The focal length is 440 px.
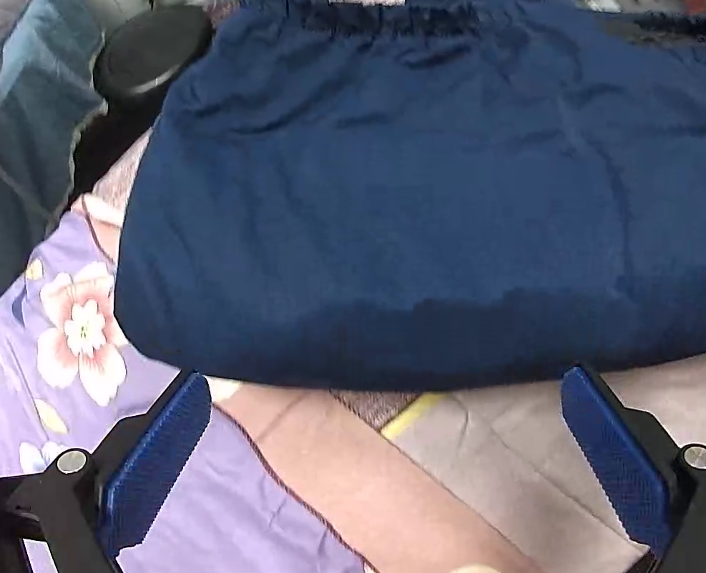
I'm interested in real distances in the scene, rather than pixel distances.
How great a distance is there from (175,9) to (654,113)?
1180mm

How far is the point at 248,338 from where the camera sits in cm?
19.8

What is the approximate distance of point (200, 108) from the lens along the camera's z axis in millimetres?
222

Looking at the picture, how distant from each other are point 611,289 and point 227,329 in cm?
17.5

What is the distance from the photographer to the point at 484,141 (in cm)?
20.7

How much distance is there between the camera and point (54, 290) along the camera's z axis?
403 millimetres

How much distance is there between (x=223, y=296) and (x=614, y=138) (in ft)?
0.70

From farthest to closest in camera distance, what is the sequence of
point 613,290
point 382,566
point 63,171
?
1. point 63,171
2. point 382,566
3. point 613,290

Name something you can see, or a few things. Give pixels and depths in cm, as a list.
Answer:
- matt floral cotton-like sheet (31, 404): 35.5 cm

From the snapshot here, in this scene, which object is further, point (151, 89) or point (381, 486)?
point (151, 89)

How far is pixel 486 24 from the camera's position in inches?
9.24

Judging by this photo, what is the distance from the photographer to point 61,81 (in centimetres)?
70.7

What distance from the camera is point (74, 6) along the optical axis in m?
0.77

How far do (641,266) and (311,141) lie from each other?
0.572 ft

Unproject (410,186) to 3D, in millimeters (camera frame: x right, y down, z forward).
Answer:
(27, -47, 201)

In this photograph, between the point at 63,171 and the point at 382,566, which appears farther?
the point at 63,171

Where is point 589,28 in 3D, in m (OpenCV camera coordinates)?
(0.158, -0.171, 0.227)

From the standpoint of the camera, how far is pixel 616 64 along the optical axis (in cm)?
21.1
